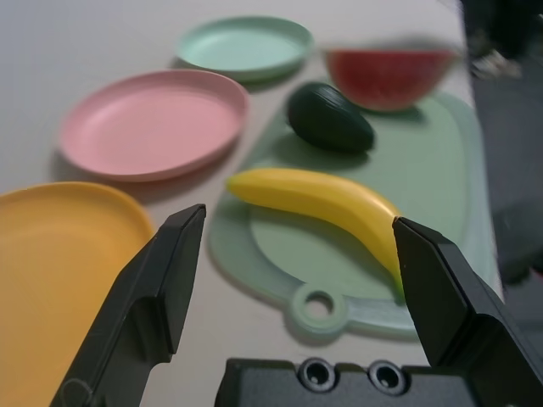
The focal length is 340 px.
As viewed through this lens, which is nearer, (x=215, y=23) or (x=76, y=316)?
(x=76, y=316)

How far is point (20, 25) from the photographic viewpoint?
62.0 centimetres

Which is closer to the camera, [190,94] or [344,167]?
[344,167]

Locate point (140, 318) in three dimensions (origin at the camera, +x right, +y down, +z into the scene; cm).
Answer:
(-3.1, 2.7, 7.9)

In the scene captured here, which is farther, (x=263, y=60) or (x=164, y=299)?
(x=263, y=60)

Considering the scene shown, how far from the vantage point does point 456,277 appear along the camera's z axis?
86 millimetres

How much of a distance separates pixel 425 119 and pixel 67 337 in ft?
1.19

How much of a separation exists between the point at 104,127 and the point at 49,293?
196mm

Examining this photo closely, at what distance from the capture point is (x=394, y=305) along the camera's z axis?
205mm

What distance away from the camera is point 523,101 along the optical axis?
168.6 cm

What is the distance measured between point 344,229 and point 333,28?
443mm

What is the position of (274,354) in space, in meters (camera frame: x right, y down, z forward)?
(0.003, 0.087, 0.195)

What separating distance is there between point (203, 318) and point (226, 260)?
43mm

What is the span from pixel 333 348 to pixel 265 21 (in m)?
0.49

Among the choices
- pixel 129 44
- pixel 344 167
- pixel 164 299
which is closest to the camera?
pixel 164 299

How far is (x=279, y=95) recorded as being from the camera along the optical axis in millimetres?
402

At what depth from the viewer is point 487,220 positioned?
252mm

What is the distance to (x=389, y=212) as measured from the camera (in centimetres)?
22.3

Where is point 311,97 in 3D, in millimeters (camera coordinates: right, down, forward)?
(37, -96, 295)

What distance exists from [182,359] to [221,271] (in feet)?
0.20

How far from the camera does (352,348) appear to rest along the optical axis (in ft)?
0.64

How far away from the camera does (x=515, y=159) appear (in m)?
1.39

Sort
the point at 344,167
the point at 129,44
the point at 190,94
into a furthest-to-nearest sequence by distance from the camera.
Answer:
the point at 129,44
the point at 190,94
the point at 344,167
